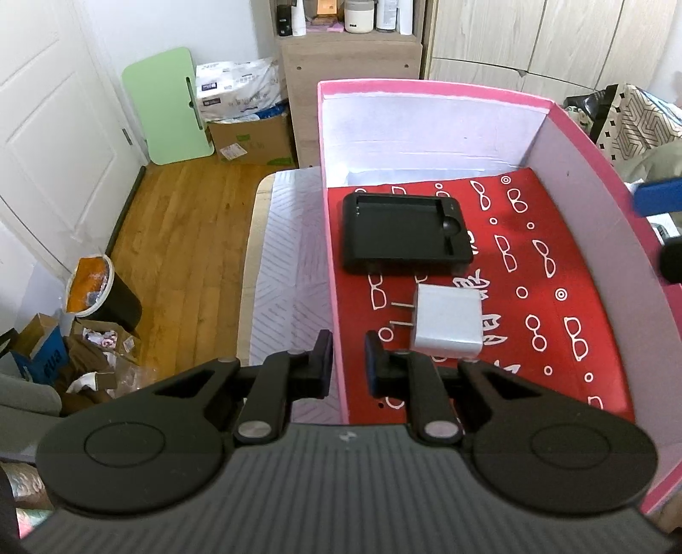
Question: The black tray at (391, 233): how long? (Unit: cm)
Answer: roughly 8.9 centimetres

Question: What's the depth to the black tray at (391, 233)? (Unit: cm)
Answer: roughly 21.2 centimetres

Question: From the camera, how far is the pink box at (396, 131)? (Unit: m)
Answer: roughly 0.230 metres

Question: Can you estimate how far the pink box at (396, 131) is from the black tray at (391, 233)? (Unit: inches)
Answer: roughly 3.3 inches

